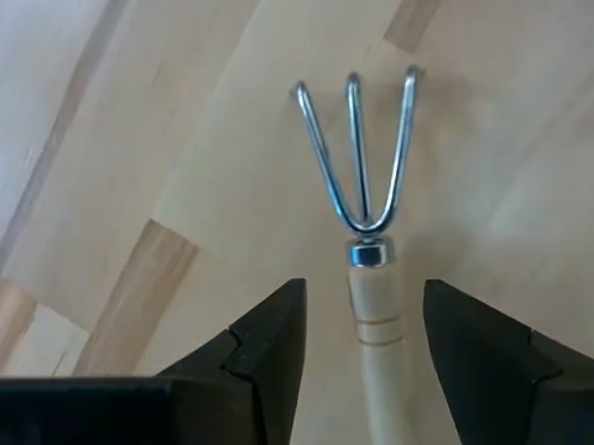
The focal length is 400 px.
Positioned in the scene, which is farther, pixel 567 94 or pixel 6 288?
pixel 6 288

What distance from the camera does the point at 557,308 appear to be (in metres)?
0.128

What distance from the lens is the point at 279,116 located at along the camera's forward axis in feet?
0.463

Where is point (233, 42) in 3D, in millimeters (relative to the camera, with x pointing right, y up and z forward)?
(-22, 63, 142)

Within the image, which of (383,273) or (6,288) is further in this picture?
(6,288)

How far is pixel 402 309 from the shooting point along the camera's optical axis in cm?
12.4

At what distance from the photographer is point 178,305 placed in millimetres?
152

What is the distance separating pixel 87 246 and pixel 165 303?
0.037m

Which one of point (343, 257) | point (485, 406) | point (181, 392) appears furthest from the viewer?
point (343, 257)

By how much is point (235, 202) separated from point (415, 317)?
75 mm

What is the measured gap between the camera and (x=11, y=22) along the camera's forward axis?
0.157m

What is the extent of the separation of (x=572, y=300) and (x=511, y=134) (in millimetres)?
60

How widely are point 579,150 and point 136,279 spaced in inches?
6.39

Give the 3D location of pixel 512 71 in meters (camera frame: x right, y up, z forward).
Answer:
(0.071, 0.050, 0.126)

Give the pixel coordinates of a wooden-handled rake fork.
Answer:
(360, 223)

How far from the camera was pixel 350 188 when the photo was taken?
0.444ft

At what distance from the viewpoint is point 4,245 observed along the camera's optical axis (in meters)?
0.164

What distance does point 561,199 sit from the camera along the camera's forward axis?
0.126 meters

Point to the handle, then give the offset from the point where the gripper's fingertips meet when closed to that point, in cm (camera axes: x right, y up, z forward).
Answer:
(373, 334), offset (0.4, -1.4, 1.3)
